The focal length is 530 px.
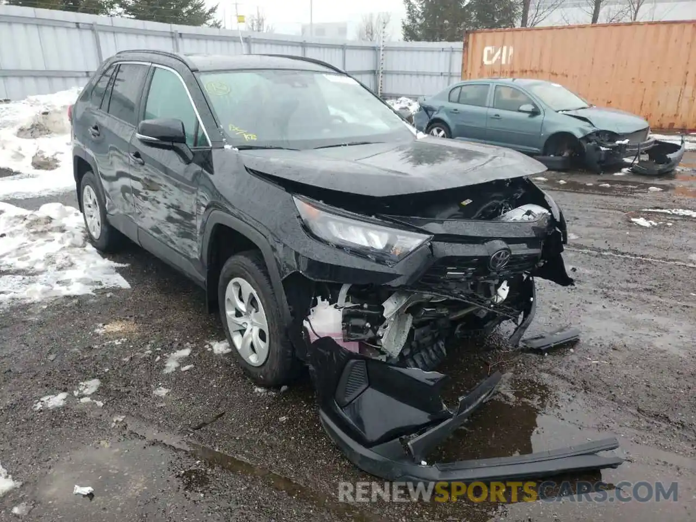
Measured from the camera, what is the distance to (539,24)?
40.9m

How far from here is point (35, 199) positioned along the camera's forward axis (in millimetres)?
8086

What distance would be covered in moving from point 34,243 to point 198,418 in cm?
365

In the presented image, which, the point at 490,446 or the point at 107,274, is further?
the point at 107,274

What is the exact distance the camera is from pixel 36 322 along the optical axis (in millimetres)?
4141

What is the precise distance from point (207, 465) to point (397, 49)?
2196 centimetres

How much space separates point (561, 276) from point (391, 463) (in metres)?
1.75

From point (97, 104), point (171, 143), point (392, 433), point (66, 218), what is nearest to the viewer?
point (392, 433)

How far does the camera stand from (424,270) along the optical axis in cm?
247

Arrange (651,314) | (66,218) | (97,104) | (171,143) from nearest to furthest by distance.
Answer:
(171,143) → (651,314) → (97,104) → (66,218)

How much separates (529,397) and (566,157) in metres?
7.68

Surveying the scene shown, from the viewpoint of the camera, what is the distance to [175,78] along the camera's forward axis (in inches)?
153

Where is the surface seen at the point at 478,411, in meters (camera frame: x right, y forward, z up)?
(0.77, 3.09, -0.88)

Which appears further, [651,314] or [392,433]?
[651,314]

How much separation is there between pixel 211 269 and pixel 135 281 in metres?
1.84

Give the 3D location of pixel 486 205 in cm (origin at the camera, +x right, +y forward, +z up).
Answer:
(82, 313, 33)

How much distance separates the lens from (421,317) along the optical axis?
2.79 m

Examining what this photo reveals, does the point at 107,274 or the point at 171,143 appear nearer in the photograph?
the point at 171,143

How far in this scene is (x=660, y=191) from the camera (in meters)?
8.26

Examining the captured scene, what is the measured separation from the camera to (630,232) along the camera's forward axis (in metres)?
6.30

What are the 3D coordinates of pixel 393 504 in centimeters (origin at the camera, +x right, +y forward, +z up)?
(21, 243, -112)

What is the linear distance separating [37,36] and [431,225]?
14.0 metres

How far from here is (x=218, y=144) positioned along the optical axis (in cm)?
332
